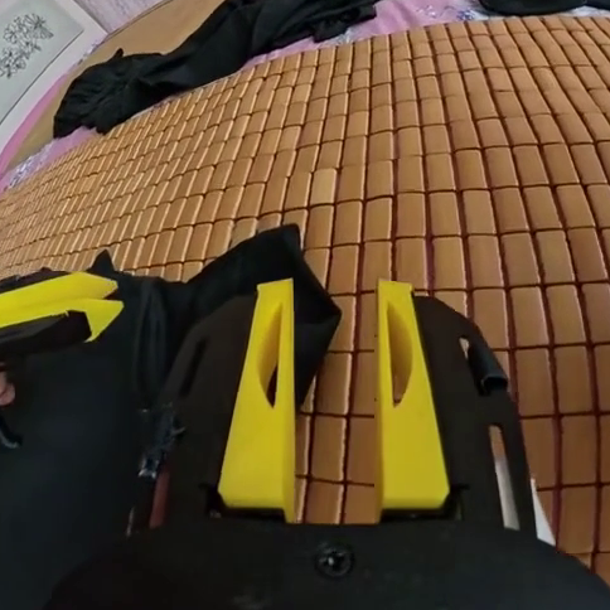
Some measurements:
<question>If you measured straight from the spot at pixel (294, 111) to the spot at pixel (538, 193) with a ruler, what would you get (centimetres)? Return JSON.</question>
<answer>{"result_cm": 28.2}</answer>
<question>how much further back is the spot at pixel (160, 110) compared to the spot at pixel (589, 177)
Measure in centimetres. Return JSON.</question>
<answer>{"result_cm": 33.3}</answer>
<question>how far the spot at pixel (589, 177) from the spot at pixel (197, 158)
Measure in centimetres. Return JSON.</question>
<answer>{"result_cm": 42.0}</answer>
<question>How far does the camera sit from the spot at pixel (294, 111) (centimetres)? Return JSON.</question>
<answer>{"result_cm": 37.4}</answer>
<question>Range to the spot at pixel (538, 193) (centimetres)? Return JSON.</question>
<answer>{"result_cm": 22.2}</answer>
